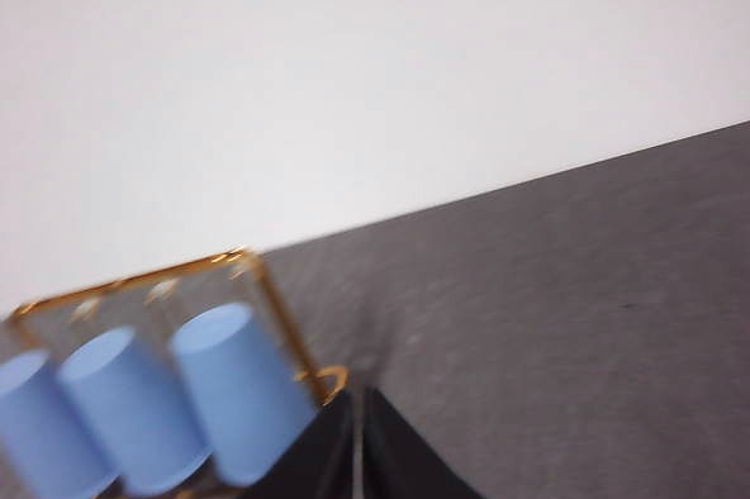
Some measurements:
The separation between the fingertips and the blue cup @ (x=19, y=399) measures 383mm.
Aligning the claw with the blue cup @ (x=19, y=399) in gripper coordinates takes 241mm left and 164mm down.
